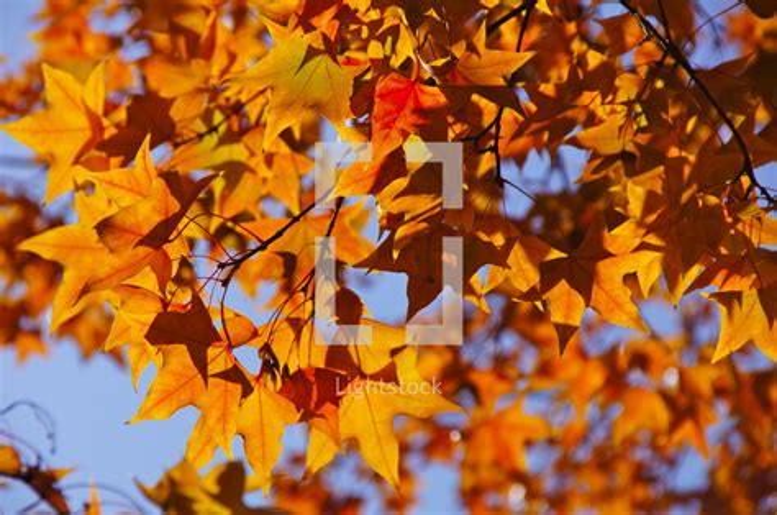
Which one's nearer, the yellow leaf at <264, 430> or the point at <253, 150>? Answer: yellow leaf at <264, 430>
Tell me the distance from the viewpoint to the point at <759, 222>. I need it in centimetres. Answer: 117.6
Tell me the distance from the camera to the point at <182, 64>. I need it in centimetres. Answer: 149.4
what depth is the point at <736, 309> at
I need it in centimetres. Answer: 119.1
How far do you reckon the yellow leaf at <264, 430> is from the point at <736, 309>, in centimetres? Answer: 39.8
